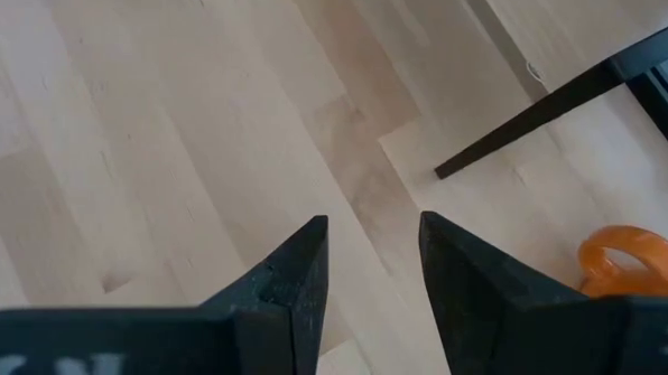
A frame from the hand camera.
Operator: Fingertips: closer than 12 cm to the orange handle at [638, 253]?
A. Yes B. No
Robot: B
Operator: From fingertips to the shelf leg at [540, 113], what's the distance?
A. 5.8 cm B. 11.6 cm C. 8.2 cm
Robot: B
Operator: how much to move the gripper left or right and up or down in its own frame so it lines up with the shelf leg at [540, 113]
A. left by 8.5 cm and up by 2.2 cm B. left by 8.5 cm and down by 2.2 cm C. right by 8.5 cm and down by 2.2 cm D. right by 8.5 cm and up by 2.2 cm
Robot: D
